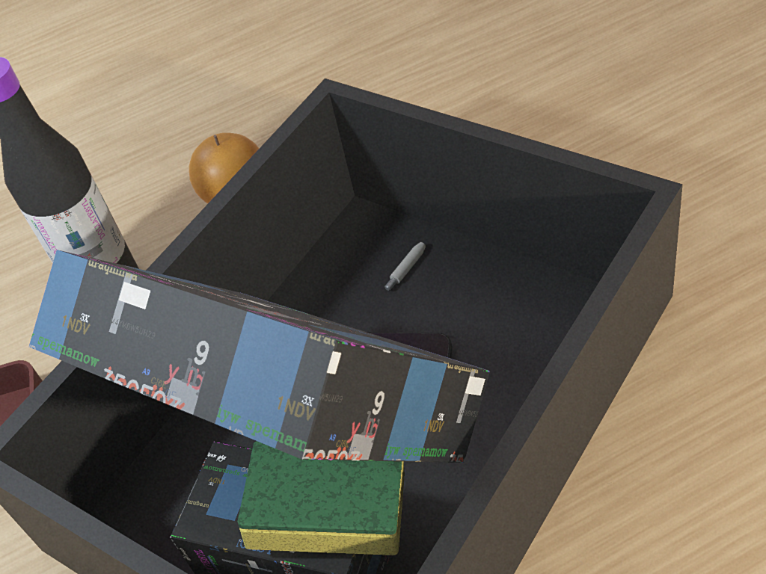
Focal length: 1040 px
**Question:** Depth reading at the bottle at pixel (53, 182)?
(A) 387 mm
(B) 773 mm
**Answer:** B

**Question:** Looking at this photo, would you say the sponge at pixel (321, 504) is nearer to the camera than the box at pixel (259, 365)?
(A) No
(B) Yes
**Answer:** A

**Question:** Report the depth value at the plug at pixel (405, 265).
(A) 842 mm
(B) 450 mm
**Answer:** A

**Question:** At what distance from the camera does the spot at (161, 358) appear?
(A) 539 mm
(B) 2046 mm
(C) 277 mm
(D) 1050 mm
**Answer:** A

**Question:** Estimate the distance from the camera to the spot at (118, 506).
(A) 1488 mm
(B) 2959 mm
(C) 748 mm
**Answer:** C

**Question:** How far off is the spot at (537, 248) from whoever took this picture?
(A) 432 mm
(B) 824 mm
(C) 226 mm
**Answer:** B

